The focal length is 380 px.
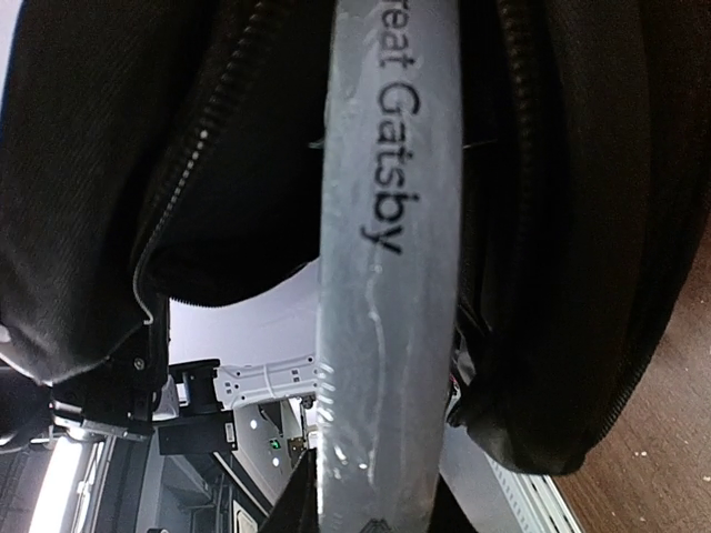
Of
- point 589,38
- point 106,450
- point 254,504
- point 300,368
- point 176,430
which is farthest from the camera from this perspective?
point 254,504

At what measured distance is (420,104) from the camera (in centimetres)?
4.7

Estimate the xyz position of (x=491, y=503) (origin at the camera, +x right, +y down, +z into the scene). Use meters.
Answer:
(0.184, 0.337, 0.434)

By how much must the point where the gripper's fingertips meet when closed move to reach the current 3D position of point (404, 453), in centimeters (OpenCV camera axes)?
(0.5, -2.6, -4.1)

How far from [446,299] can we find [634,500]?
0.811 feet

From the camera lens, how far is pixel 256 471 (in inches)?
194.16

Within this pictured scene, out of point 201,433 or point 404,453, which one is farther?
point 201,433

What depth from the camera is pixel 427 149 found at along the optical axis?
0.047 m

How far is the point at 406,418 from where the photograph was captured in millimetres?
50

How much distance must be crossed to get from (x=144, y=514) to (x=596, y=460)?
431.4 cm

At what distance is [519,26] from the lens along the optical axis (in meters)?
0.043

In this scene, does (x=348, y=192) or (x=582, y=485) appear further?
(x=582, y=485)

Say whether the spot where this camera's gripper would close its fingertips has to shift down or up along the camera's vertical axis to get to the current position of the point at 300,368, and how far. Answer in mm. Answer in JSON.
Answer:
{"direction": "down", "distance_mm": 84}

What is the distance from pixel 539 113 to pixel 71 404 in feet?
0.763

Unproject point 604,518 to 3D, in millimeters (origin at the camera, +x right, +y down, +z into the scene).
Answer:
(180, 187, 192)

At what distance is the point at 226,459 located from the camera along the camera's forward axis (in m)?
4.461

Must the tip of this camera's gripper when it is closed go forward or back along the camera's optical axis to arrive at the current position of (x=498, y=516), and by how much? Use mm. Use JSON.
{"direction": "forward", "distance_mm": 318}

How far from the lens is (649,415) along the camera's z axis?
15.6 cm

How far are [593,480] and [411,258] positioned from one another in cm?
28.1

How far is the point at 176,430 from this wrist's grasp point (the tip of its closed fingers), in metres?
0.959

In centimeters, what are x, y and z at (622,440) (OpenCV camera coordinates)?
(16.5, 11.1, 17.9)

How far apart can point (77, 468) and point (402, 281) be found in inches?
34.58

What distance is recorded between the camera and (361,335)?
0.049m

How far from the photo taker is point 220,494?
407.3 centimetres

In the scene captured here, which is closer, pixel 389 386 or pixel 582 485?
pixel 389 386

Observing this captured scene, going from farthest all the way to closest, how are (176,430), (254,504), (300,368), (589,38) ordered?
1. (254,504)
2. (176,430)
3. (300,368)
4. (589,38)
